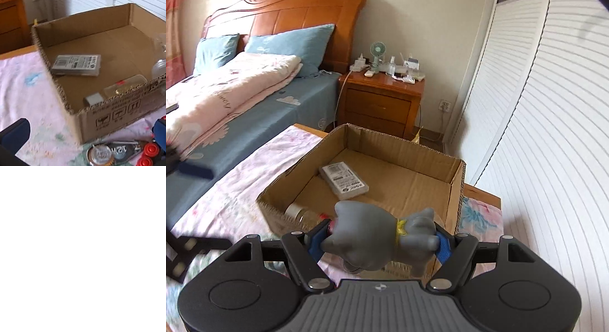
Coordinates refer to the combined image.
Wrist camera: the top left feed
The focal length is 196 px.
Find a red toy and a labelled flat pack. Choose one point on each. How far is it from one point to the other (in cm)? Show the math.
Red toy: pixel (149, 154), depth ≈ 21.7 cm
Labelled flat pack: pixel (78, 65), depth ≈ 34.0 cm
Gap across the image ≈ 14.7 cm
Depth gap = 34.0 - 21.7 = 12.3 cm
Total distance = √(gap across the image² + depth gap²) = √(14.7² + 12.3²) = 19.2 cm
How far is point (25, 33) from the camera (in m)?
1.148
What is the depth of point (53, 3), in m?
1.507
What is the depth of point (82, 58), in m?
0.356
